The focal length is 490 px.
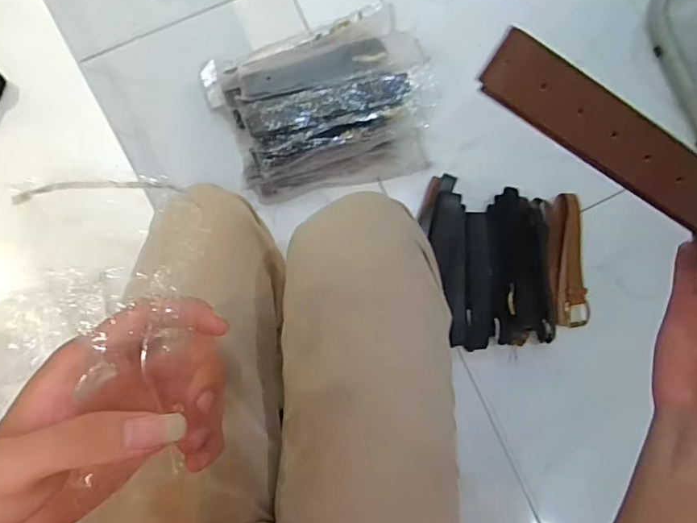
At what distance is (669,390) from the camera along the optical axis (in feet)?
1.142

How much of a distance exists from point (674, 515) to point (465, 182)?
0.650 m

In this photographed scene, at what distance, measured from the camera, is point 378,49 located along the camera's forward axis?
81.9cm

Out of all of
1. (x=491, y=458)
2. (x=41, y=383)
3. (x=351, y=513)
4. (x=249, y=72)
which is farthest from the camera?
(x=491, y=458)

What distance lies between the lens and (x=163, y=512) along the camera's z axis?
1.354 ft

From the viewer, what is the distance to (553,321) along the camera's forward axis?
2.911 ft

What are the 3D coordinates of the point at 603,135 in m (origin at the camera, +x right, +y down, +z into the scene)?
(0.145, -0.070, 0.275)

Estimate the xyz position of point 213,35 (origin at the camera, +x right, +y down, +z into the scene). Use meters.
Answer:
(-0.226, -0.379, 0.861)

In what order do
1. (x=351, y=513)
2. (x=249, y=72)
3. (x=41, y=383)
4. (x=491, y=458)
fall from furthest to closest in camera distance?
(x=491, y=458) > (x=249, y=72) > (x=351, y=513) > (x=41, y=383)

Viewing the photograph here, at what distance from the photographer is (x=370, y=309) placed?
0.333 meters

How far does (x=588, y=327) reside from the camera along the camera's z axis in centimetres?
91.8

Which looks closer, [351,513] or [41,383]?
[41,383]

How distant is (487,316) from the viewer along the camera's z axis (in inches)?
33.89

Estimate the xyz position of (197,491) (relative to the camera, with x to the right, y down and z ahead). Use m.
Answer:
(-0.130, 0.201, 0.418)

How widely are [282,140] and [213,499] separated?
0.557 meters

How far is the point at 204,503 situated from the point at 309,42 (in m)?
0.723

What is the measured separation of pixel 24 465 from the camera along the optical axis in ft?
0.656

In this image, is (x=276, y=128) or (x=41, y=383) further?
(x=276, y=128)

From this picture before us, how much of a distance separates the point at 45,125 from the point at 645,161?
585mm

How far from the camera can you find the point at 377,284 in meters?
0.332

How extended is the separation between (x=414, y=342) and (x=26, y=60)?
1.736 ft

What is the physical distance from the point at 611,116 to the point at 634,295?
2.180 feet
